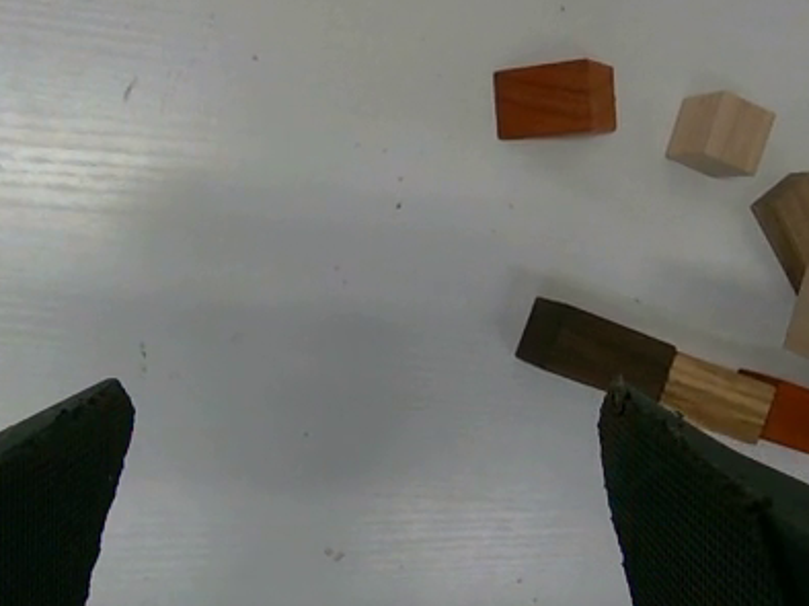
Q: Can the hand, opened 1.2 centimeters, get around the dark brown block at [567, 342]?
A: No
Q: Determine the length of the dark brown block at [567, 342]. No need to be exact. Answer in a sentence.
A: The length of the dark brown block at [567, 342] is about 7 centimeters.
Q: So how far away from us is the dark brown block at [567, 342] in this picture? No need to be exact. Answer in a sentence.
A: Looking through the camera, the dark brown block at [567, 342] is about 34 centimeters away.
